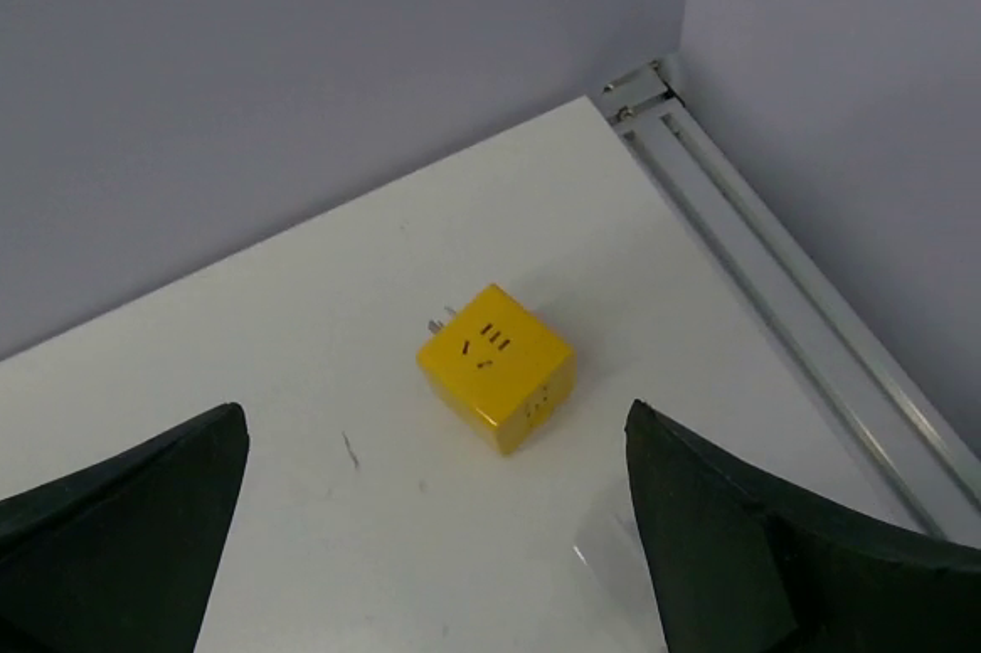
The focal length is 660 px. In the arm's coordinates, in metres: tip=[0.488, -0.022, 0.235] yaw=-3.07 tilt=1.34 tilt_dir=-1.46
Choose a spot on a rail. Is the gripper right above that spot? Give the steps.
Rail: at (778, 295)
Where the gripper would land: (523, 560)
Gap right in the picture ≈ 0.158 m
Gap up in the picture ≈ 0.150 m
Picture right, in the arm's axes = (cos(yaw), sin(yaw)) = (cos(-3.07), sin(-3.07)) = (-0.997, -0.072)
Picture up, in the arm's axes = (-sin(yaw), cos(yaw)) = (0.072, -0.997)
Move = gap right * picture right + gap up * picture up = 0.158 * (-0.997, -0.072) + 0.150 * (0.072, -0.997) = (-0.147, -0.161) m
Goal = tip + move = (0.488, -0.022) + (-0.147, -0.161) = (0.341, -0.183) m
Length of the move = sqrt((-0.147)^2 + (-0.161)^2) = 0.218 m
Lined up (within 0.02 m)? 0.218 >= 0.02, so no
